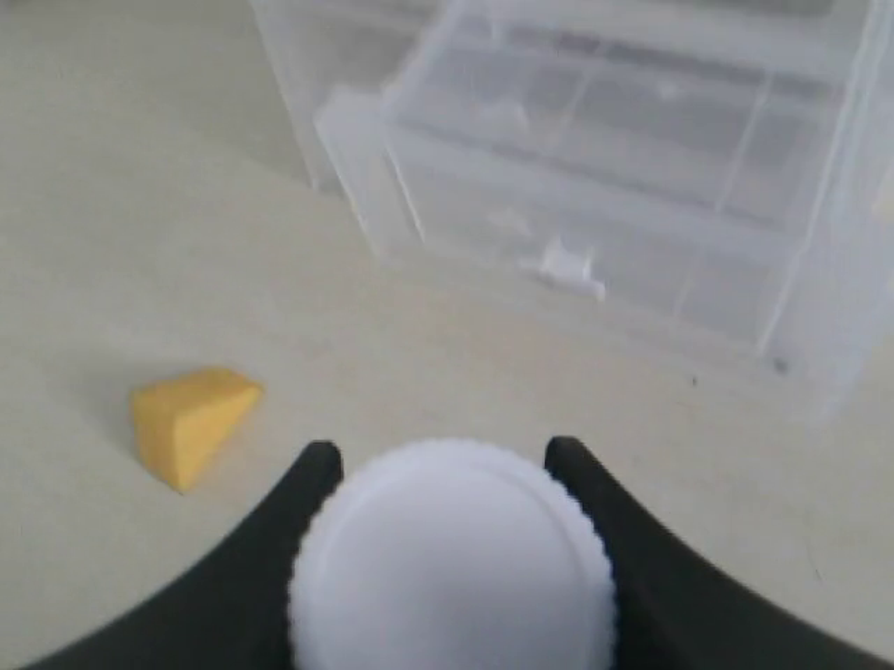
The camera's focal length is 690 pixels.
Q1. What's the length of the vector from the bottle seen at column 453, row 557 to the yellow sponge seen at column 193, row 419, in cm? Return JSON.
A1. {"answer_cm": 32.2}

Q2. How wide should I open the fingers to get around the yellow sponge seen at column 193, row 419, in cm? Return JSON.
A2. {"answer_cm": 5.3}

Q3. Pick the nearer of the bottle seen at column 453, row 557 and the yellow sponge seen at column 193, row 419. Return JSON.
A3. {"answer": "bottle"}

